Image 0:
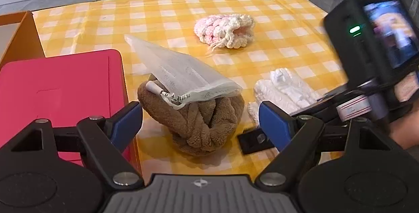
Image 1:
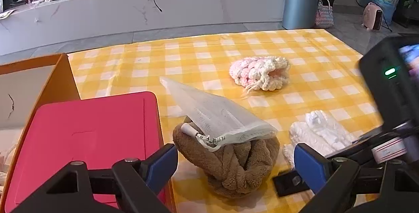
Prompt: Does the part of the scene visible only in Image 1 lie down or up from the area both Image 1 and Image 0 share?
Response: Up.

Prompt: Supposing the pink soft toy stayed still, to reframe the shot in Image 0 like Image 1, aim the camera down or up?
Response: Up.

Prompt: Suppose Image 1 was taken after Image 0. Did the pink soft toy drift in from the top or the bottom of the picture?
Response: The top.

